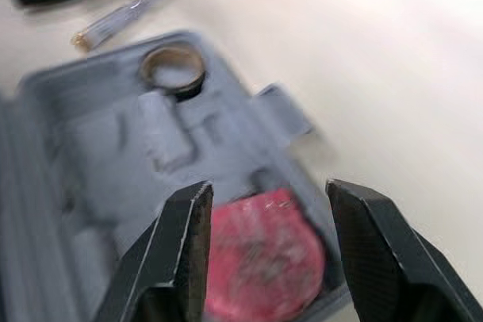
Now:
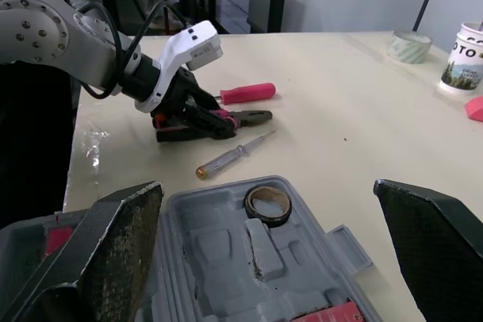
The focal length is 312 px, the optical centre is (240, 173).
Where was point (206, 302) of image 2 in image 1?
[87, 212]
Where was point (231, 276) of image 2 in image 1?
[124, 172]
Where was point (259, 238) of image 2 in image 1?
[158, 118]
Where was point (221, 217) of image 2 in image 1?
[110, 97]
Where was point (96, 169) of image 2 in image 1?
out of view
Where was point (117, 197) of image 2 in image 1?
on the gripper
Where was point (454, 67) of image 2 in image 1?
out of view
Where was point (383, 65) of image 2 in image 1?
out of view
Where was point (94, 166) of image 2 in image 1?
out of view
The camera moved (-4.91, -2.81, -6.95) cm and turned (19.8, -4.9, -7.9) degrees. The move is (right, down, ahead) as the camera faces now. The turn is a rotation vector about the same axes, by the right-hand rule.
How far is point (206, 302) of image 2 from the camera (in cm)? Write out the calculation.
Match in image 1: (87, 212)
Lens distortion: small
Corrected for the turn = (87, 212) rotated by (-19.8, 4.9, 7.9) degrees = (94, 305)
Parallax in x = 94 - 206 = -112 px
Pixels from centre = 94 - 240 = -146 px
Depth = (focal length · move right - pixels from centre · move ahead) / parallax = (312 · (-4.91) - (-146) · (-6.95)) / (-112) = (-1531.92 - 1014.7) / (-112) = -2546.62 / (-112) = 22.7 cm
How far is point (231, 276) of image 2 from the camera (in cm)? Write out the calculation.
Match in image 1: (124, 172)
Lens distortion: small
Corrected for the turn = (124, 172) rotated by (-19.8, 4.9, 7.9) degrees = (142, 267)
Parallax in x = 142 - 231 = -89 px
Pixels from centre = 142 - 240 = -98 px
Depth = (focal length · move right - pixels from centre · move ahead) / parallax = (312 · (-4.91) - (-98) · (-6.95)) / (-89) = (-1531.92 - 681.1) / (-89) = -2213.02 / (-89) = 24.9 cm
